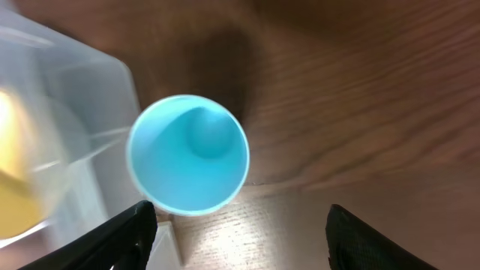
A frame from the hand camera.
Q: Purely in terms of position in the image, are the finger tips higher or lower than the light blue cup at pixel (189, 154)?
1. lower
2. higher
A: 1
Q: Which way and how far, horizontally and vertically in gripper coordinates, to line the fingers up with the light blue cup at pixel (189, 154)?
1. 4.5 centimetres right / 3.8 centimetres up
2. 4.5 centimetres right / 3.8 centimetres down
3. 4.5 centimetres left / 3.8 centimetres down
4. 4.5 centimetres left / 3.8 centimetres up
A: 3
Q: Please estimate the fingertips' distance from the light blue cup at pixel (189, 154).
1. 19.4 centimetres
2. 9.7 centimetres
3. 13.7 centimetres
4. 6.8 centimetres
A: 3
